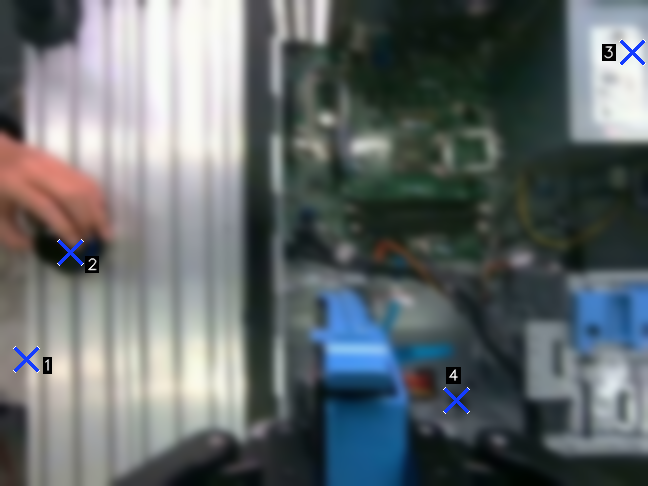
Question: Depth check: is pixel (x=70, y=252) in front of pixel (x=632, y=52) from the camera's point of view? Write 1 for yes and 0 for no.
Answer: 0

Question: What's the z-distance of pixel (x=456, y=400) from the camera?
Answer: Close to 42.8 cm.

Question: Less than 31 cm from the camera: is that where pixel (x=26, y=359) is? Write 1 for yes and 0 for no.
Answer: 0

